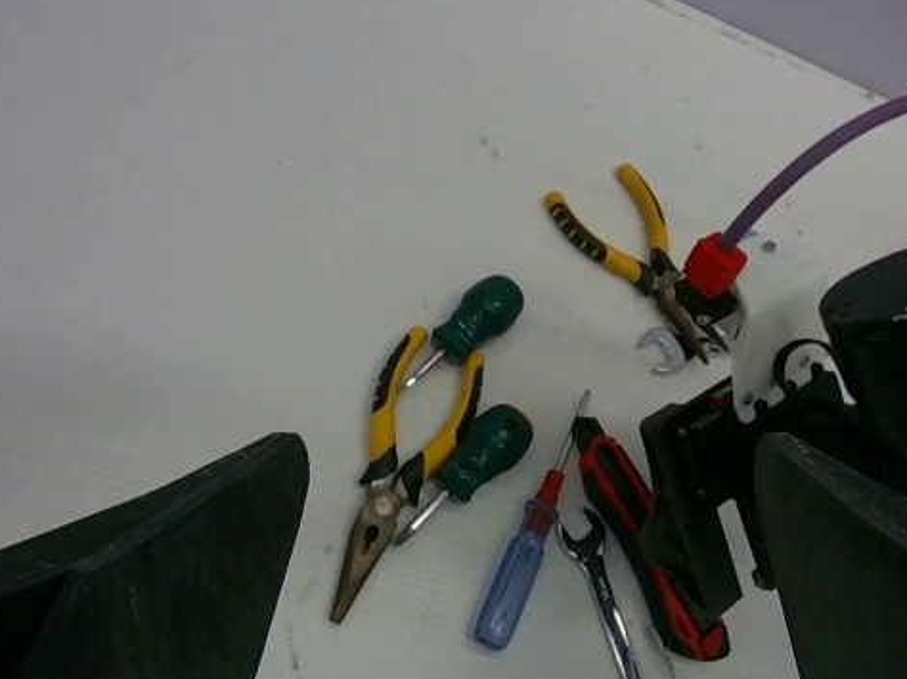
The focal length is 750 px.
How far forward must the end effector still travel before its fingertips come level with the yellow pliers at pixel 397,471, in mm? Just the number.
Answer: 125
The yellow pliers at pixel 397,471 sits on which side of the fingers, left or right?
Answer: left
